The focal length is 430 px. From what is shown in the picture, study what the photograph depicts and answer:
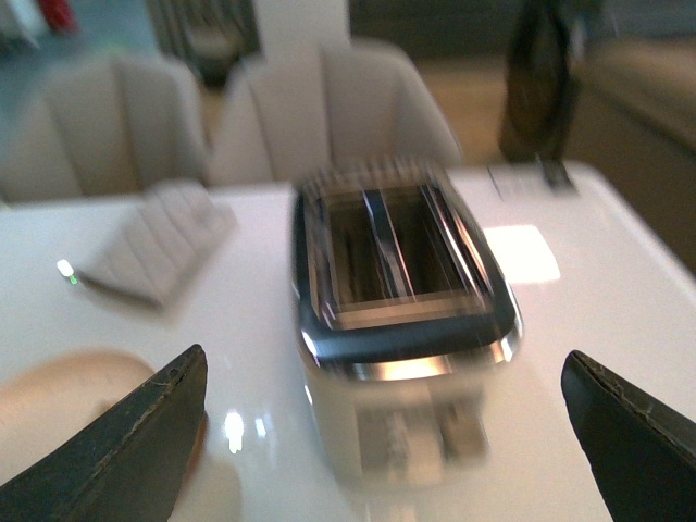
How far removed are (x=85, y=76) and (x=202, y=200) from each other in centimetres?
49.3

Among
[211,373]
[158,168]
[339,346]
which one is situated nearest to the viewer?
[339,346]

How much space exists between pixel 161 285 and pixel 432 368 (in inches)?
15.18

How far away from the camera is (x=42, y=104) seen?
85.2cm

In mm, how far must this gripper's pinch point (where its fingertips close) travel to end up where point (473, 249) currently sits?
230

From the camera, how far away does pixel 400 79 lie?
82.4 centimetres

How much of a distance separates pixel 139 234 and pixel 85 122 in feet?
1.53

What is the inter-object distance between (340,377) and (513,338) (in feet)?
0.36

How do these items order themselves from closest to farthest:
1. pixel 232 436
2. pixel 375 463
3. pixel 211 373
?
pixel 375 463
pixel 232 436
pixel 211 373

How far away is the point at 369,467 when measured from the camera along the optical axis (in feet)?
1.10

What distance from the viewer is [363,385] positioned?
25.4 cm

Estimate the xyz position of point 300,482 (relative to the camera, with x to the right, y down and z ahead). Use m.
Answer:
(-0.040, 0.182, 0.363)

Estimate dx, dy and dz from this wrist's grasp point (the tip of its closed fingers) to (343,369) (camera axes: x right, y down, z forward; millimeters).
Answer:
(-11, 38, 152)

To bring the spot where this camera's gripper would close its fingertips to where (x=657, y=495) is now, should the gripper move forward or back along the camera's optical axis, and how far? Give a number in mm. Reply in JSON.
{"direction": "back", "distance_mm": 27}

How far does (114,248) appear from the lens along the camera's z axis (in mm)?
563

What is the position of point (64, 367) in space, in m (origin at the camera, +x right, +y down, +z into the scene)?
(-0.293, 0.104, 0.444)

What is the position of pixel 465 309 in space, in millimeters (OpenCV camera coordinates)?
(75, 27, 274)

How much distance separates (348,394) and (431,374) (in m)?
0.05

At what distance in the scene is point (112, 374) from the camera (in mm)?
437

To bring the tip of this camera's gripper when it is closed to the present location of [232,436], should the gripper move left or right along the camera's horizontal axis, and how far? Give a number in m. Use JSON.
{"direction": "left", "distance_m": 0.115}

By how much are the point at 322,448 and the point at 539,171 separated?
0.57 m

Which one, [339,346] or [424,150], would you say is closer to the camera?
[339,346]

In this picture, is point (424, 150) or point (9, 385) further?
point (424, 150)

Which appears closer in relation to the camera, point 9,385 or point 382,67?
point 9,385

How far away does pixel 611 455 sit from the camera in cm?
8.3

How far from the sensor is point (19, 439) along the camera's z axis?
0.40m

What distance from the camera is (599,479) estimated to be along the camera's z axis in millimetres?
87
